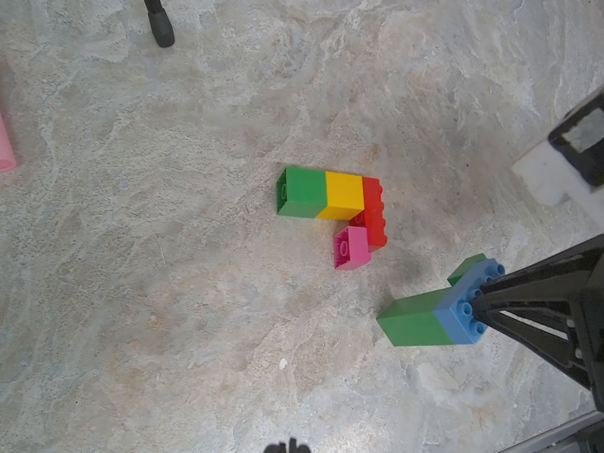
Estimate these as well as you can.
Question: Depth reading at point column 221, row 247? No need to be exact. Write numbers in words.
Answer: Twenty-nine centimetres.

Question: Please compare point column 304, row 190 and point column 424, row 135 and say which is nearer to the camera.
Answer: Point column 304, row 190.

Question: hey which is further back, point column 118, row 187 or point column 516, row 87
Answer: Point column 516, row 87.

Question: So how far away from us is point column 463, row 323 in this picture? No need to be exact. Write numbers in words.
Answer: Twenty-five centimetres.

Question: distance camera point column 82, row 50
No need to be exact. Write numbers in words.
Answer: Thirty centimetres.

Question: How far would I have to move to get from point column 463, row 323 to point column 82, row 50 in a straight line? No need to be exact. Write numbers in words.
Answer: Thirty-seven centimetres.

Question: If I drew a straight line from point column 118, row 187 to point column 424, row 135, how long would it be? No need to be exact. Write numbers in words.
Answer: Thirty-three centimetres.

